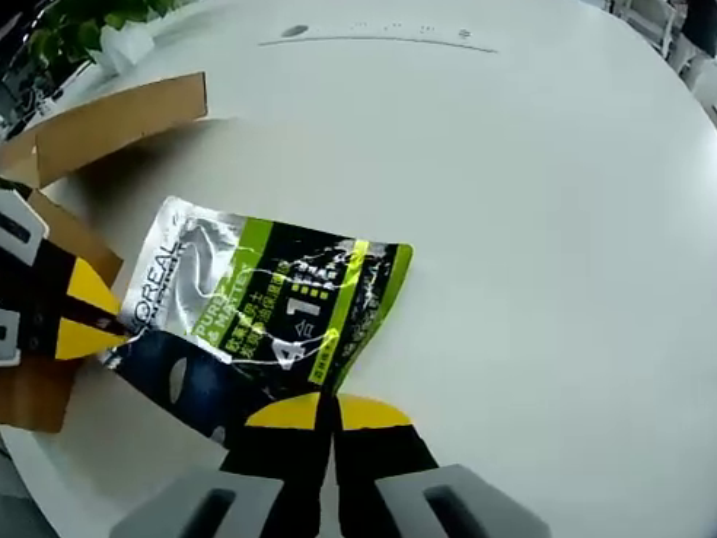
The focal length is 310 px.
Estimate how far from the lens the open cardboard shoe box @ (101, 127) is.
12.1 cm
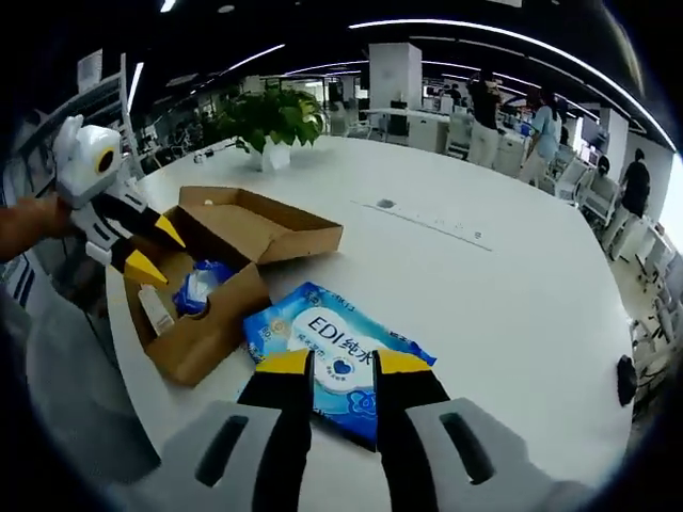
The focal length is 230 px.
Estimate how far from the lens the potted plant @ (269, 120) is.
56.2 cm
